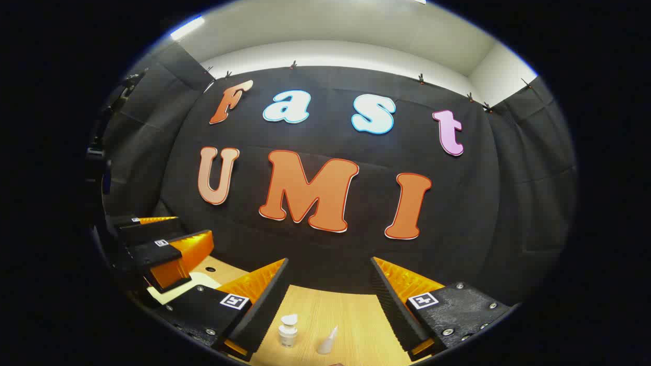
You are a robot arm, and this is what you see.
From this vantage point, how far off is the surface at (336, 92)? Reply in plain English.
69.2 centimetres from the camera.
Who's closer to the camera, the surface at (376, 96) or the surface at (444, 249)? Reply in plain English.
The surface at (444, 249), it seems.
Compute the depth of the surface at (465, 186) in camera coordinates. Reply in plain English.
56.3 centimetres, roughly.
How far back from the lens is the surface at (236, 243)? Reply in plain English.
It's about 64.5 centimetres away.
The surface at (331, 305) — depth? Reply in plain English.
Maybe 51.1 centimetres.
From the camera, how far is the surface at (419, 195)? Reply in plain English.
I'd estimate 58.3 centimetres.
